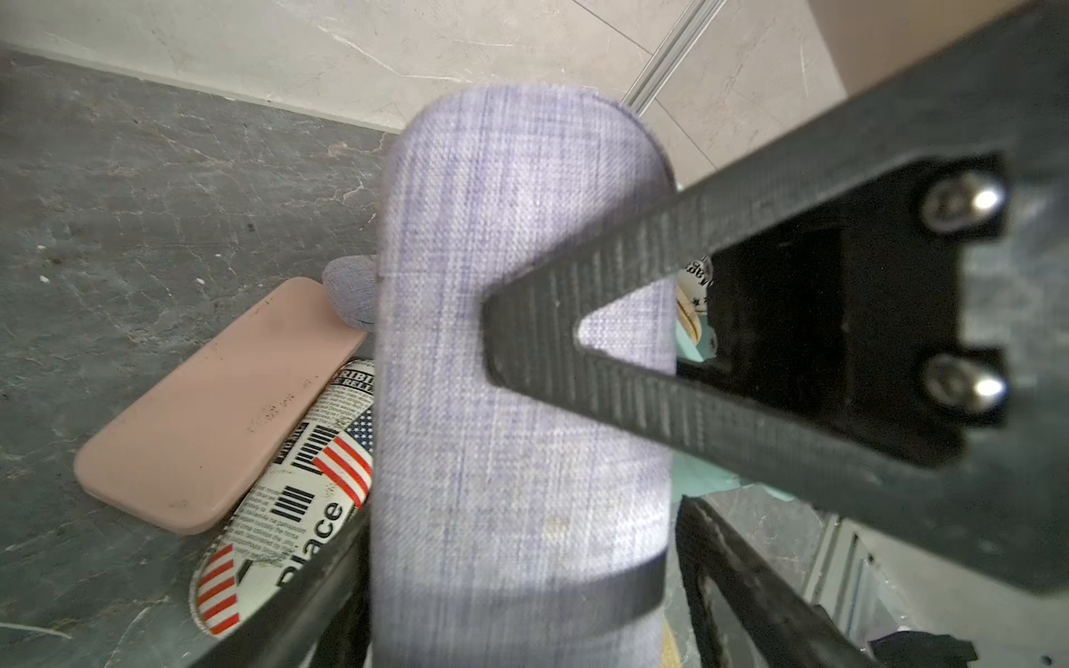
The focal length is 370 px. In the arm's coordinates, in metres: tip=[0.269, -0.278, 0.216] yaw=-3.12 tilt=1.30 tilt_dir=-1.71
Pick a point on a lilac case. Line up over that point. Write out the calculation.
Lilac case: at (509, 173)
Going straight down, the gripper lands at: (533, 530)
Offset right in the image ≈ -0.041 m
Offset up in the image ≈ 0.030 m
Image right, in the arm's axes = (cos(yaw), sin(yaw)) = (cos(-3.12), sin(-3.12)) = (-1.000, -0.022)
Image up, in the arm's axes = (-sin(yaw), cos(yaw)) = (0.022, -1.000)
Move = offset right × image right + offset up × image up = -0.041 × (-1.000, -0.022) + 0.030 × (0.022, -1.000) = (0.042, -0.029) m
Target = tip + move = (0.269, -0.278) + (0.042, -0.029) = (0.311, -0.307) m
Distance to move = √(0.042² + (-0.029)²) = 0.051 m
Lined up to begin with (within 0.02 m)? 0.051 ≥ 0.02, so no
